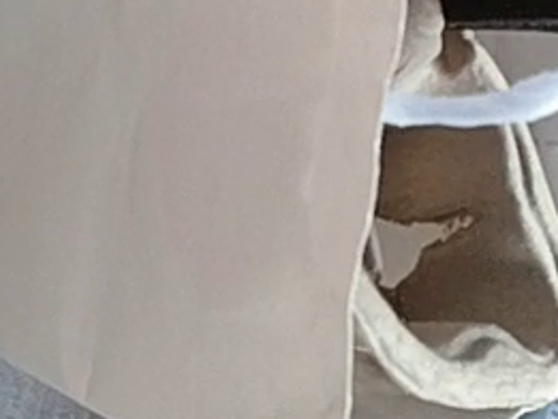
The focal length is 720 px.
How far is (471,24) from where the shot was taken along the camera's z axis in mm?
178

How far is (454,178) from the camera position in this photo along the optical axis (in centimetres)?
18.8

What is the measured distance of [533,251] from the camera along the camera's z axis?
0.574ft

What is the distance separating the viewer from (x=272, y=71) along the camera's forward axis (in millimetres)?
112

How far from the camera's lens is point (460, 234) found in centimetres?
18.9

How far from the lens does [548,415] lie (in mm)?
680

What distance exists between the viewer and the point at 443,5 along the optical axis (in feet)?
0.60

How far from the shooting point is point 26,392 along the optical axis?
0.34 m

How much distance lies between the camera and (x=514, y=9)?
171 mm
